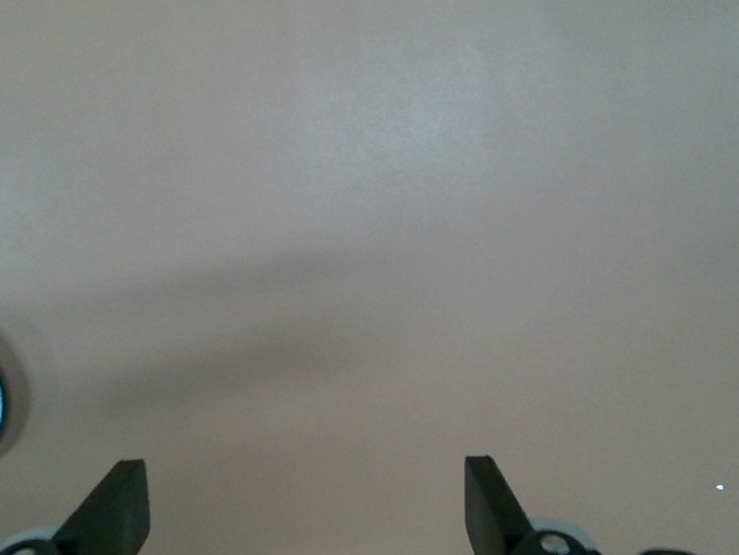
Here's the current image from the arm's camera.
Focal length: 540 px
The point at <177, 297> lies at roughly 0.587 metres from the camera.
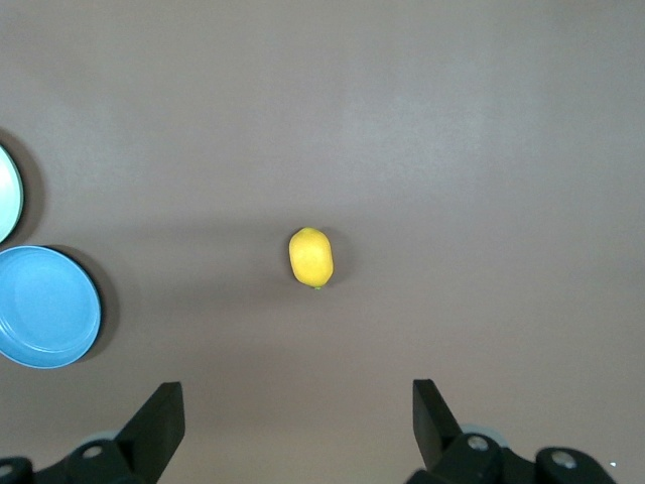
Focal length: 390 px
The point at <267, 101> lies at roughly 0.550 metres from the camera.
